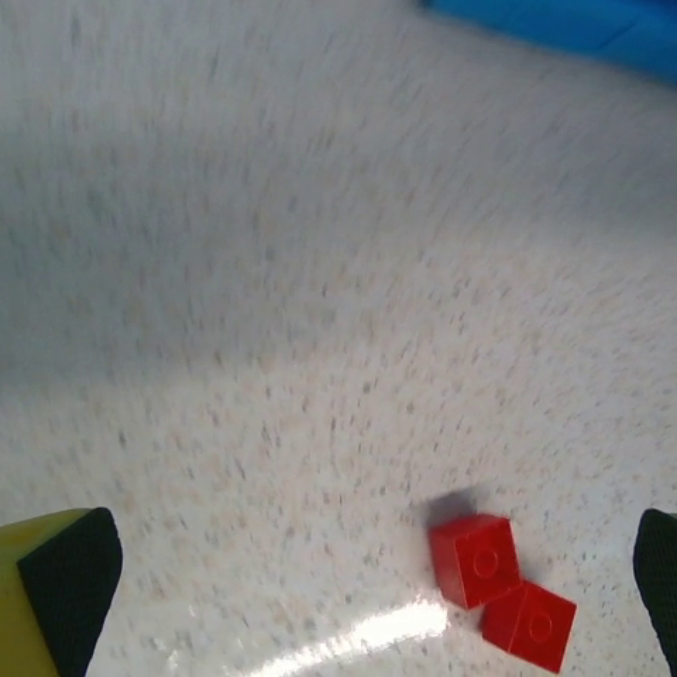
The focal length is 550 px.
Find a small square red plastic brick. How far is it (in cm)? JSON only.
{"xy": [474, 553], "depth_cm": 23.8}
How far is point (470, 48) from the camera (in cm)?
31.2
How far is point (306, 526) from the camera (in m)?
0.231
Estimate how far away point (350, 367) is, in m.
0.251
